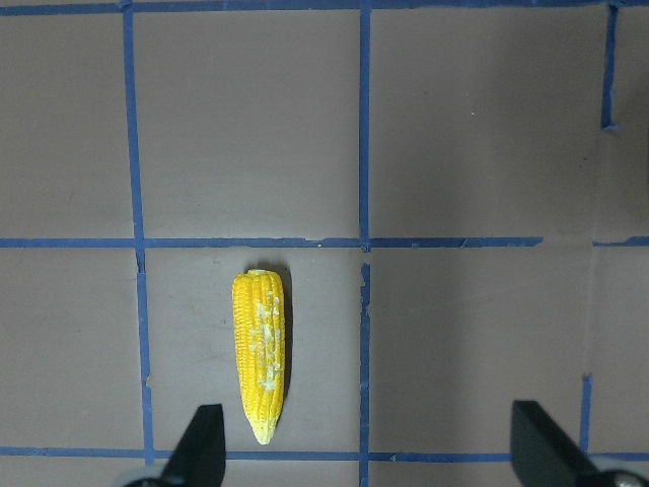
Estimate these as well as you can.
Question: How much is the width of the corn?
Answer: 47 mm

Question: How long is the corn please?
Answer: 184 mm

